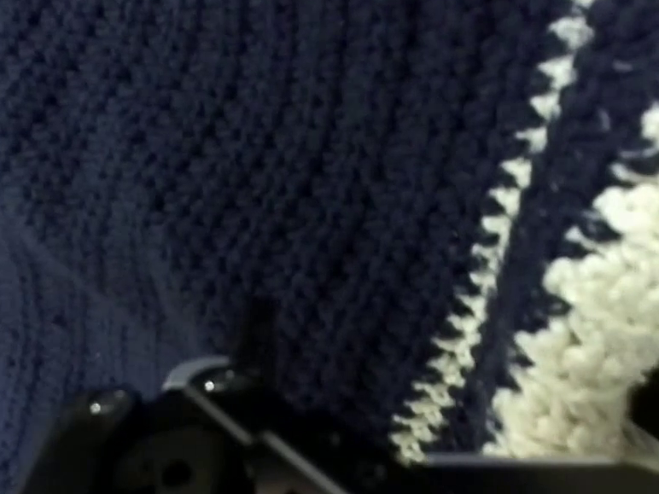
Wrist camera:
(1) Quick sanity check: pixel column 485, row 25 more than 59 mm out from the camera?
Solution: yes
(2) Distance from pixel column 547, row 130 to pixel column 485, row 25? Roughly is fine. Tell me briefly.
Solution: Pixel column 485, row 25 and pixel column 547, row 130 sit about 27 mm from each other.
(3) Camera-to-pixel column 547, row 130 range? Roughly is fine. Tell me briefly.
Solution: The camera is separated from pixel column 547, row 130 by 129 mm.
(4) Estimate how far from the lens pixel column 75, row 321 is. Roughly is fine. Tell me briefly.
Solution: The distance from the camera to pixel column 75, row 321 is 262 mm.
